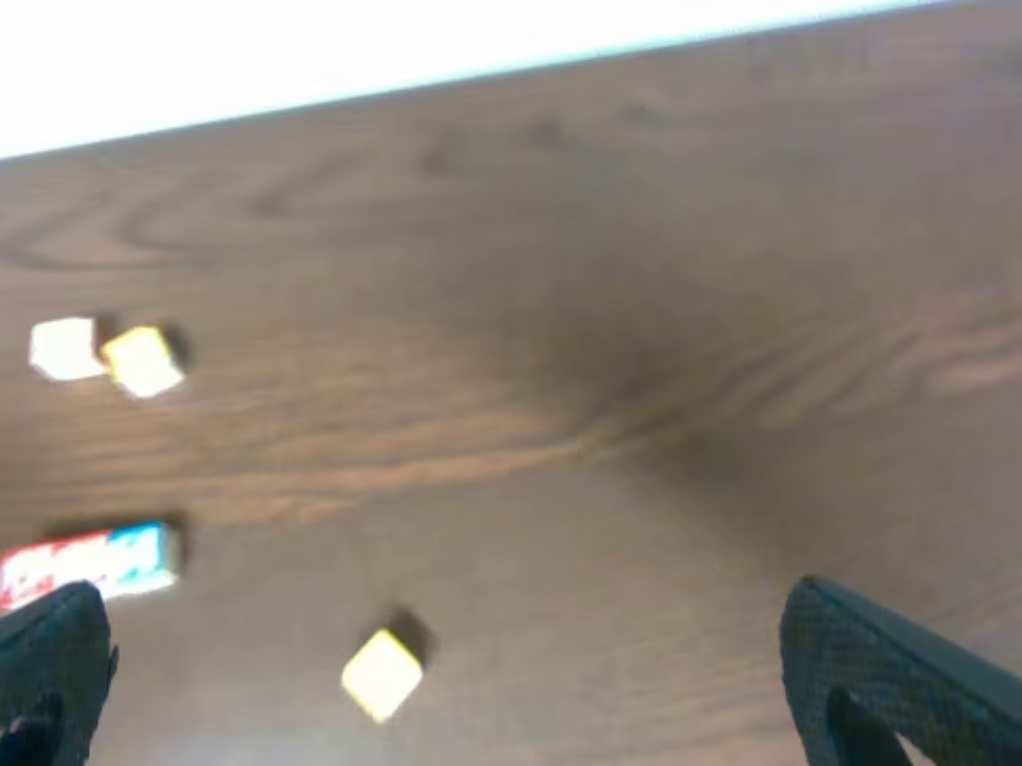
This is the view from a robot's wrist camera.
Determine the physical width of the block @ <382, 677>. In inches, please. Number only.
1.4
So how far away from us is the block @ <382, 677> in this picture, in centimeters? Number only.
35.7
